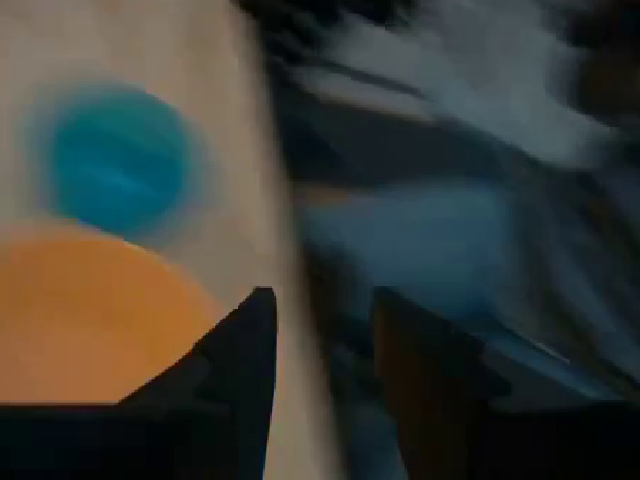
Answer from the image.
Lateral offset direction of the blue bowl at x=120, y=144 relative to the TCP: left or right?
left
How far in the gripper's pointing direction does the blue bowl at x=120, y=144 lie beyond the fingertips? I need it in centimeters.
27.3 cm
